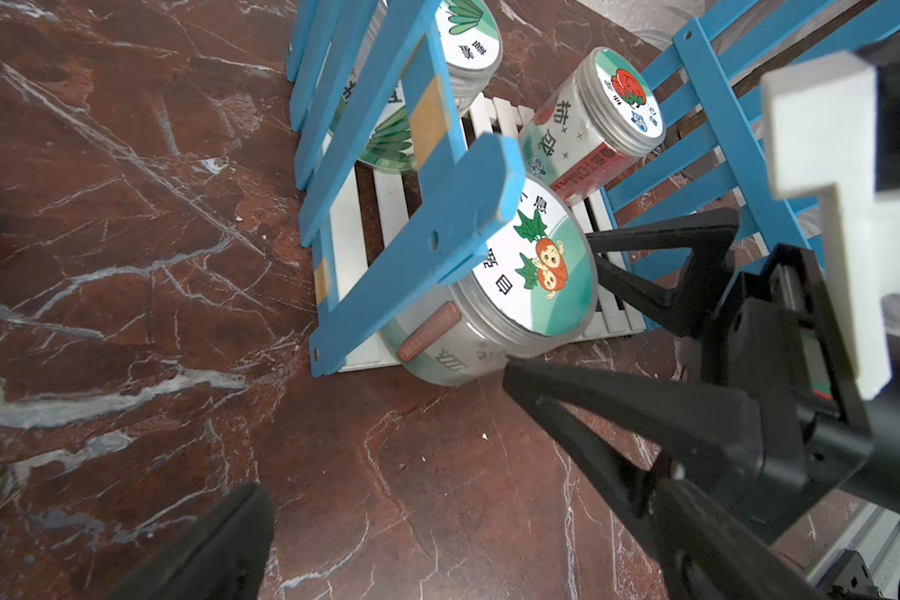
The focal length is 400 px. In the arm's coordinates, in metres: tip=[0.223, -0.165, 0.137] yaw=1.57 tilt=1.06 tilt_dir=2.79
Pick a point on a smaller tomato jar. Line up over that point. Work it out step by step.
Smaller tomato jar: pixel (595, 127)
Going straight down, the gripper lands at: (319, 504)
Error right in the picture ≈ 0.136 m
Error up in the picture ≈ 0.227 m
Picture right, in the arm's axes = (cos(yaw), sin(yaw)) = (cos(1.57), sin(1.57)) = (0.001, 1.000)
Picture up, in the arm's axes = (-sin(yaw), cos(yaw)) = (-1.000, 0.001)
Move = error right × picture right + error up × picture up = 0.136 × (0.001, 1.000) + 0.227 × (-1.000, 0.001) = (-0.227, 0.136) m
Goal = tip + move = (0.223, -0.165) + (-0.227, 0.136) = (-0.004, -0.029) m
Distance to move = √((-0.227)² + 0.136²) = 0.265 m
Lined up before the move (within 0.02 m)? 0.265 ≥ 0.02, so no
